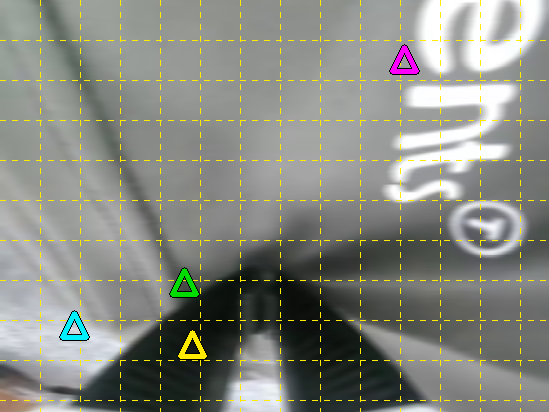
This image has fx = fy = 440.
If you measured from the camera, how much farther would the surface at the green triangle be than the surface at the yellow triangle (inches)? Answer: Something like 1.8 in.
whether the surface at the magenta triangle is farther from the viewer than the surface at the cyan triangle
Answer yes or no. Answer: No.
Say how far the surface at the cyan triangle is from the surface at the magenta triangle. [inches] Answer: approx 6.7 in
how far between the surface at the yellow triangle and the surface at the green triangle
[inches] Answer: It comes to 1.9 in.
